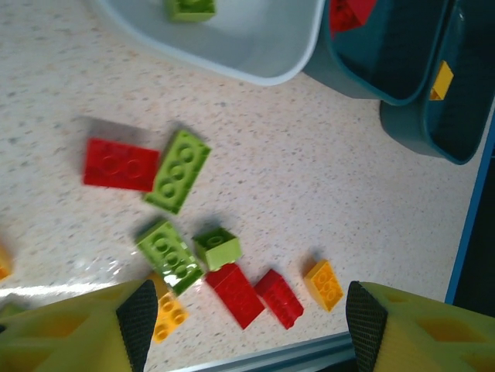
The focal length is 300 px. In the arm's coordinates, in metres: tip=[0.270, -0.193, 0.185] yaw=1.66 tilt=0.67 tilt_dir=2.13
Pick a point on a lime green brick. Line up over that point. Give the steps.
Lime green brick: at (217, 247)
Going straight down, the gripper lands at: (124, 195)
Error right in the image ≈ 0.064 m
Error up in the image ≈ -0.047 m
Image right, in the arm's axes = (cos(yaw), sin(yaw)) = (cos(1.66), sin(1.66)) = (-0.089, 0.996)
Image up, in the arm's axes = (-sin(yaw), cos(yaw)) = (-0.996, -0.089)
Move = error right × image right + error up × image up = 0.064 × (-0.089, 0.996) + (-0.047) × (-0.996, -0.089) = (0.041, 0.068) m
Goal = tip + move = (0.270, -0.193) + (0.041, 0.068) = (0.311, -0.125) m
Length of the move = √(0.041² + 0.068²) = 0.079 m
Already lined up (within 0.02 m)? 0.079 ≥ 0.02, so no
